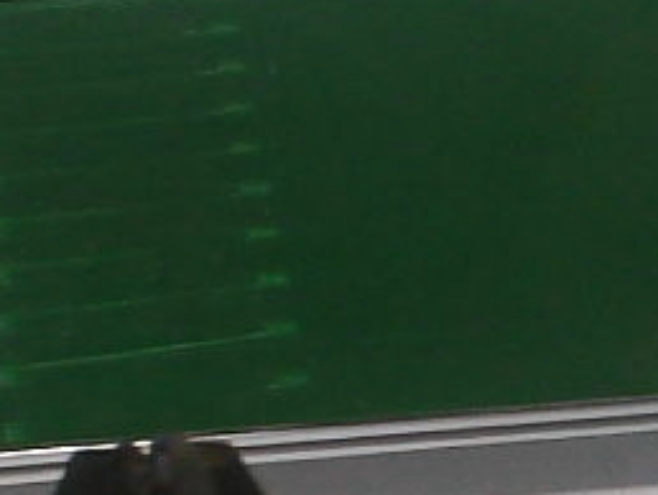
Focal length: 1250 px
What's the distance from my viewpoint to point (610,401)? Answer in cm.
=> Around 34.5 cm.
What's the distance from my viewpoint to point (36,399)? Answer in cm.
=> Around 31.4 cm.
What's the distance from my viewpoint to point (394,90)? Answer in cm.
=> Around 38.8 cm.
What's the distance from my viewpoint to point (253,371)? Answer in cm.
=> Around 33.0 cm.
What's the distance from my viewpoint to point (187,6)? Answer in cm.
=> Around 39.1 cm.
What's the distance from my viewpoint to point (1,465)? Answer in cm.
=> Around 30.6 cm.
